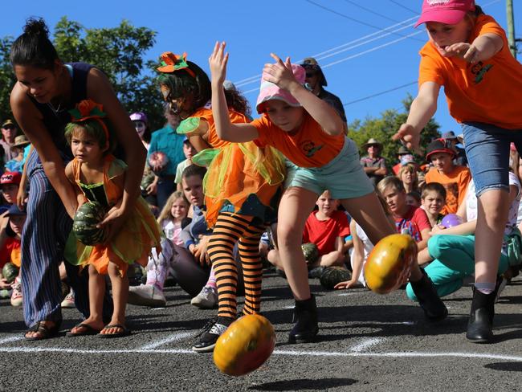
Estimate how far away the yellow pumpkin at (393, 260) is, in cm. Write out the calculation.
Edge pixels: (390, 234), (390, 292)
Actual size parallel to the image plane ~ 27.2 cm
Size in the image = 292 - 234 = 58 px
Focal length ~ 740 px
Distance = focal length * actual size / size in the image = 740 * 27.2 / 58 = 347.0 cm
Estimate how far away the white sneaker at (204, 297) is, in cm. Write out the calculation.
Edge pixels: (190, 301), (217, 300)
Actual size parallel to the image plane ~ 23.2 cm
Size in the image = sqrt((217 - 190)**2 + (301 - 300)**2) = 27 px
Distance = focal length * actual size / size in the image = 740 * 23.2 / 27 = 635.9 cm
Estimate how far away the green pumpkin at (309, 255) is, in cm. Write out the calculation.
Edge pixels: (306, 242), (313, 264)
Actual size parallel to the image plane ~ 26.5 cm
Size in the image = sqrt((313 - 306)**2 + (264 - 242)**2) = 23 px
Distance = focal length * actual size / size in the image = 740 * 26.5 / 23 = 852.6 cm
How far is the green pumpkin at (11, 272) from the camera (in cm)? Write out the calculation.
Edge pixels: (9, 262), (9, 283)
Actual size parallel to the image plane ~ 24.4 cm
Size in the image = 283 - 262 = 21 px
Distance = focal length * actual size / size in the image = 740 * 24.4 / 21 = 859.8 cm
